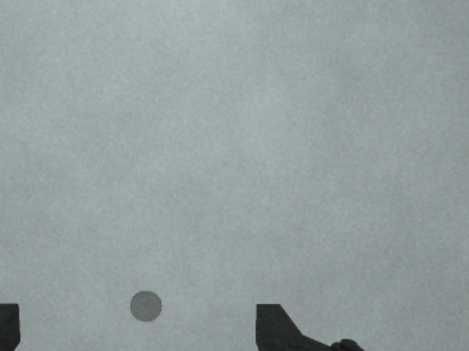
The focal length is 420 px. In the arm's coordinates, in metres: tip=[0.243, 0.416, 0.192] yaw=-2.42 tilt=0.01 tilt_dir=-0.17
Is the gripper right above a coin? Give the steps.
Coin: pixel (146, 305)
Spot straight below the gripper: (157, 227)
Gap right in the picture ~ -0.008 m
Gap up in the picture ~ -0.056 m
Picture right, in the arm's axes = (cos(yaw), sin(yaw)) = (cos(-2.42), sin(-2.42)) = (-0.751, -0.661)
Picture up, in the arm's axes = (-sin(yaw), cos(yaw)) = (0.661, -0.751)
Move = gap right * picture right + gap up * picture up = -0.008 * (-0.751, -0.661) + (-0.056) * (0.661, -0.751) = (-0.031, 0.047) m
New position = tip + move = (0.243, 0.416) + (-0.031, 0.047) = (0.212, 0.463) m
Distance to move = sqrt((-0.031)**2 + 0.047**2) = 0.056 m
Lined up (within 0.02 m)? 0.056 >= 0.02, so no
